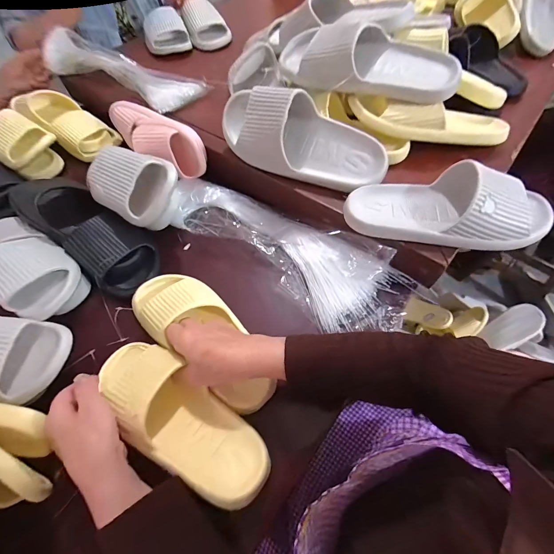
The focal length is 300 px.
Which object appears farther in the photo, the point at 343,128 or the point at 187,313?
the point at 343,128

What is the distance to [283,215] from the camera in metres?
0.532

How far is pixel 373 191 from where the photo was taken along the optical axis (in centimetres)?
44.6

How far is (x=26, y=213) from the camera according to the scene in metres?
0.524

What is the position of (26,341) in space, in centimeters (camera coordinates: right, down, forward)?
(-32.5, 8.3, 39.1)

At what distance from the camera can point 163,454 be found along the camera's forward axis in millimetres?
328

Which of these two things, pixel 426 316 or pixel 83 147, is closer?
pixel 83 147

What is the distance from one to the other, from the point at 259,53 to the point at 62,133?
46.4 cm

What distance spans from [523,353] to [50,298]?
134.1 centimetres

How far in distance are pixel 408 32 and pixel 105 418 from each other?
0.726 metres

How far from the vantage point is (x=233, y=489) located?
307 mm

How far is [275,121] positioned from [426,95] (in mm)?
241

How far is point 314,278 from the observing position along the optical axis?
1.549 ft

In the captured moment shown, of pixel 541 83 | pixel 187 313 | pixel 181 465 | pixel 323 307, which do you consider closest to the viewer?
pixel 181 465

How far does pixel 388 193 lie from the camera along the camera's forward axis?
44.6cm

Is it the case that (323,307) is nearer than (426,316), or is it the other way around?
(323,307)

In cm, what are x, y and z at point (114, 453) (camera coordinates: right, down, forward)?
(-16.2, 17.6, 30.0)

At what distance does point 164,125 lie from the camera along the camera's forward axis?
1.747 ft

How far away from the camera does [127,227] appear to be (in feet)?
1.715

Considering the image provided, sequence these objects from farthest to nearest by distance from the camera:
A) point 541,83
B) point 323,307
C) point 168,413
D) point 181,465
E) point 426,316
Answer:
point 426,316
point 541,83
point 323,307
point 168,413
point 181,465

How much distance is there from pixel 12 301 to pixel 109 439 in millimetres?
270

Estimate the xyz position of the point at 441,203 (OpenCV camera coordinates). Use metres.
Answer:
(0.238, -0.106, 0.437)

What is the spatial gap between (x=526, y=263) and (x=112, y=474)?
144.0 centimetres
